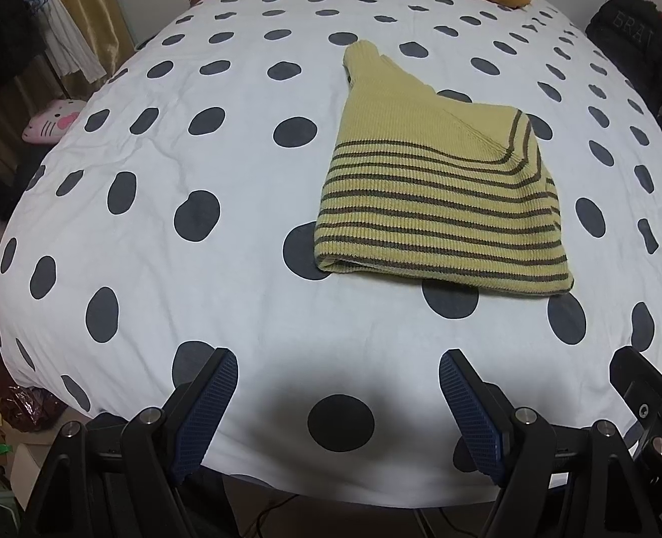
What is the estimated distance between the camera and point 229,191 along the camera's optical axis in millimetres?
354

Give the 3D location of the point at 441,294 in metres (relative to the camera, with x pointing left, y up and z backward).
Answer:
(-0.109, -0.026, -0.295)

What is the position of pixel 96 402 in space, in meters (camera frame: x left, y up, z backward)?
(0.289, -0.163, -0.273)

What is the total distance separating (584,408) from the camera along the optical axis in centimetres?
23.6

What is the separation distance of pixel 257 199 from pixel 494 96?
0.436 m

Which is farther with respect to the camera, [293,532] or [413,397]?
[293,532]

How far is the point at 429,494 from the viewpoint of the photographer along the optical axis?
0.258 metres

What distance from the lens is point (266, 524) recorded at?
51.4 centimetres

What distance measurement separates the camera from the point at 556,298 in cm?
28.3

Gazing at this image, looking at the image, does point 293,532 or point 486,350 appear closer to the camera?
point 486,350

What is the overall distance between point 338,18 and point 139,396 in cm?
82.6

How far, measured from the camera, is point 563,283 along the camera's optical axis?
0.259m

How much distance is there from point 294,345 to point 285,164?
21.9 cm

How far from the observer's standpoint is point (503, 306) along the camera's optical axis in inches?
11.21

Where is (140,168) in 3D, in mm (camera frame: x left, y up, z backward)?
(283, 148, -380)

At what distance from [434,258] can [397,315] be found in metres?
0.064

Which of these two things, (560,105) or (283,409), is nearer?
(283,409)

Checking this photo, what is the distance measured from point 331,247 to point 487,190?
0.170 metres

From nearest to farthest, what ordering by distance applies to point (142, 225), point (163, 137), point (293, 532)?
point (142, 225), point (163, 137), point (293, 532)

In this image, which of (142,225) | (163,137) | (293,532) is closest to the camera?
(142,225)

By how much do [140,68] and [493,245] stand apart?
31.33 inches

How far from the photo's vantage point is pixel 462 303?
28.9cm

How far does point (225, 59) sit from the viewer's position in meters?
0.498
